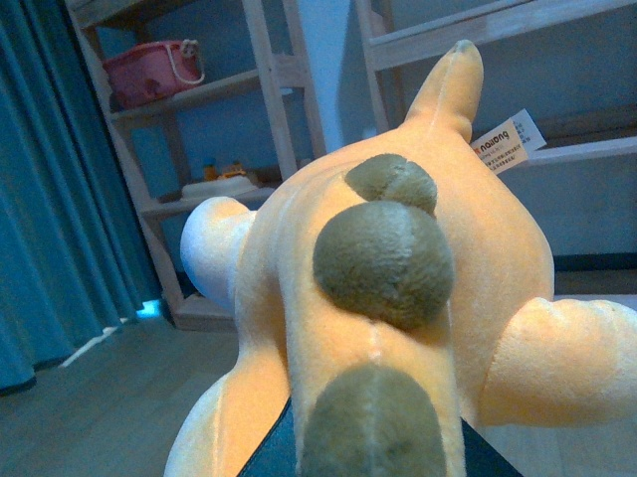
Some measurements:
[INFO] the orange-yellow plush animal at (398, 297) to point (53, 184) dist: 165.8 cm.
[INFO] the teal curtain at (50, 199) compared to the orange-yellow plush animal at (398, 297), nearer: The orange-yellow plush animal.
[INFO] distance camera to point (580, 418): 12.1 cm.
[INFO] depth at point (451, 63): 18.4 cm.
[INFO] point (91, 51) camera distance: 122.9 cm.
[INFO] straight-line distance point (91, 51) to the teal curtain at (50, 199): 53.4 cm.
